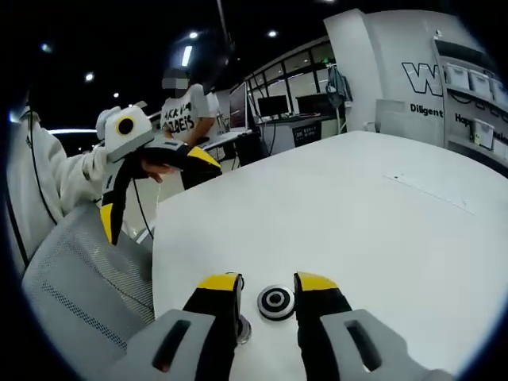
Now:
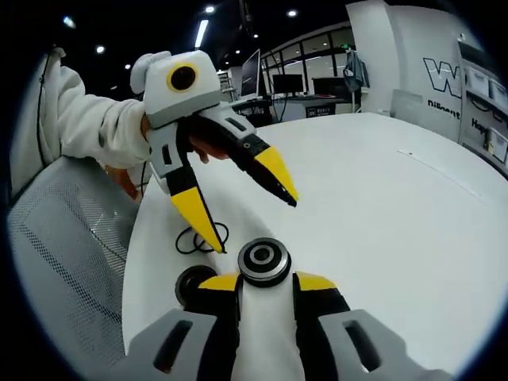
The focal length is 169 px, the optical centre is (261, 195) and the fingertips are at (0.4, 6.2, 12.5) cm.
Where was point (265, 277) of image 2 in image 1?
[277, 315]
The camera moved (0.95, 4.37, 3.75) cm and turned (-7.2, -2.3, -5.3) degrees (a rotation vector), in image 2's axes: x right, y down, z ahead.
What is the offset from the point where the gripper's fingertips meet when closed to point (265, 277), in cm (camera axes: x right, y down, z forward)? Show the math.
Same point in image 1: (277, 315)
Lens distortion: too large to triangulate
Depth by eye ≈ 11.5 cm
Right of the camera ≈ 0.3 cm
Down from the camera ≈ 6.1 cm
From the fingertips = (right, down, depth) - fingertips = (0.3, 6.1, 11.5) - (0.4, 6.2, 12.5) = (-0.1, -0.1, -1.0) cm
Is that point where the fingertips would close? yes
